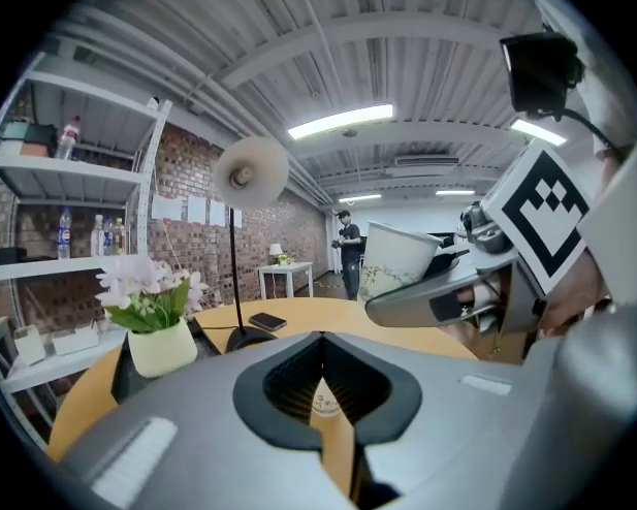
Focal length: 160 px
**Give the range difference of the point at (289, 283) relative to the point at (285, 318). Use centimeters.**
about 158 cm

**how about the point at (317, 135), is it farther than 300 cm from the camera**
no

**Which is more close to camera, the point at (288, 291) or the point at (349, 185)?**
the point at (288, 291)

